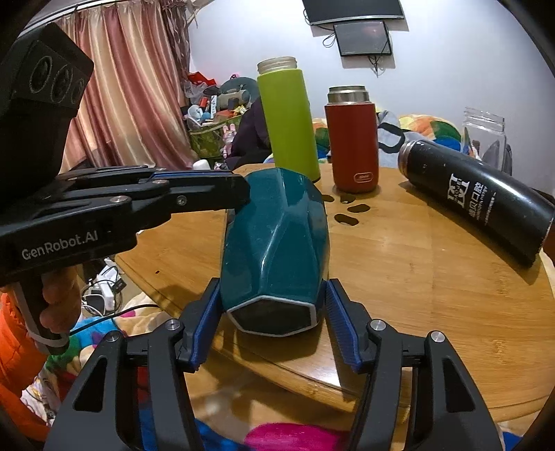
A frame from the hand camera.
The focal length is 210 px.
How far from the point at x=353, y=203 is the point at x=321, y=366? Tell me briefly. Answer: Measured in 3D, the distance from the point at x=321, y=366 to the point at x=353, y=203 is 7.1 inches.
From where this photo was taken, how far away is the point at x=307, y=168? Tell me briefly. Answer: In this image, the depth of the point at x=307, y=168 is roughly 11.1 inches.
distance the point at x=180, y=129 and the point at x=421, y=252
Tell me briefly. Answer: The Euclidean distance from the point at x=180, y=129 to the point at x=421, y=252 measures 82.2 inches.
Could you estimate how far the point at x=248, y=269 is from the camera? Tell me briefly. Answer: The point at x=248, y=269 appears at a camera distance of 3.6 inches.
distance from camera to the point at x=321, y=366? Tell me briefly. Answer: The z-distance from the camera to the point at x=321, y=366 is 3.7 inches.
